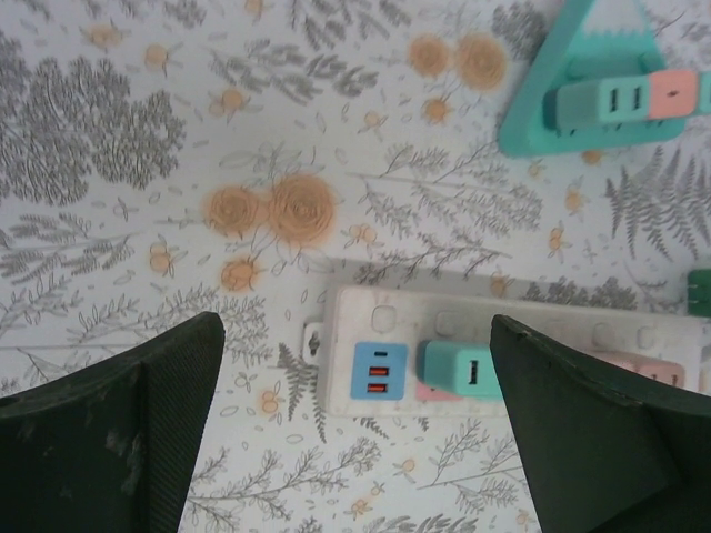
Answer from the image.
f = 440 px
Input: With x counting up from the image's left edge, would assigning the white power strip's x to the teal triangular socket block seen at (598,39) by mistake give an x that is too small or too large?
(A) too small
(B) too large
Output: (A)
Input: In 'from the camera, the teal triangular socket block seen at (598,39) is on the ___ of the teal plug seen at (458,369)', which option is incorrect, right or left?
(A) right
(B) left
Output: (B)
Input: Which side of the teal plug is its near side to the gripper, left or right, as the camera sees it?
(A) right
(B) left
Output: (B)
